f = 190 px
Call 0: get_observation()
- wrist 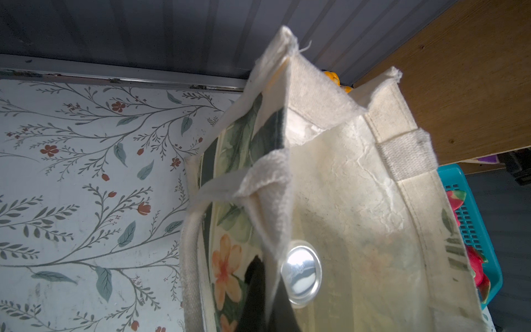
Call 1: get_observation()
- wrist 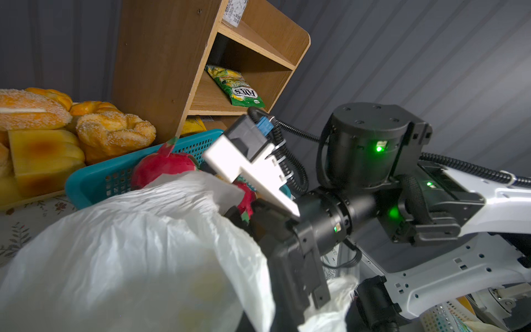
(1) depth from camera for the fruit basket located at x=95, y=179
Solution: 260 mm
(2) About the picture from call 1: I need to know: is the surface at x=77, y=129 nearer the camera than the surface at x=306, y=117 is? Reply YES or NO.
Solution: YES
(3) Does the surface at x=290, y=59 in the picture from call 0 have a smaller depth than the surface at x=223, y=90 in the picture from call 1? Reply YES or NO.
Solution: YES
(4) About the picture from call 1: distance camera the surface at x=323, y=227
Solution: 162 mm
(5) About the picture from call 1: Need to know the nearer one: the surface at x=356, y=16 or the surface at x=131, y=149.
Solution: the surface at x=131, y=149
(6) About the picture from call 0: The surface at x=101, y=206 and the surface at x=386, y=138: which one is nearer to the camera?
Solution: the surface at x=386, y=138
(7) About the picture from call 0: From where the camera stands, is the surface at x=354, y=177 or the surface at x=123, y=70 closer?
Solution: the surface at x=354, y=177
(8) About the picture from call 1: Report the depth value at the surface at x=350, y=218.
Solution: 173 mm
